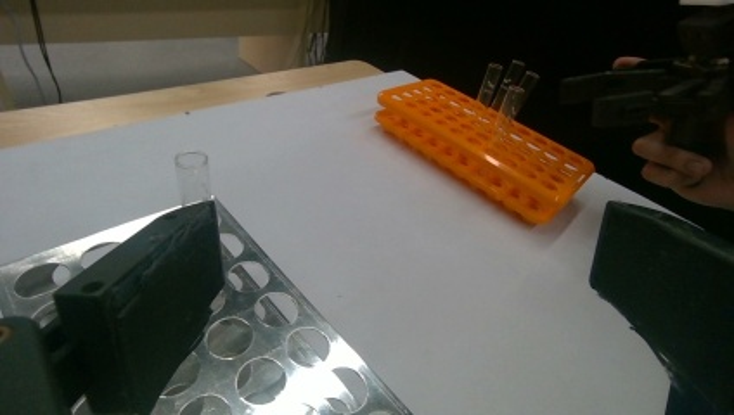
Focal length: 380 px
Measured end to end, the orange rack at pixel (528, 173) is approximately 23.9 centimeters.
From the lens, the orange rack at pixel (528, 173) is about 38.4 centimeters away.
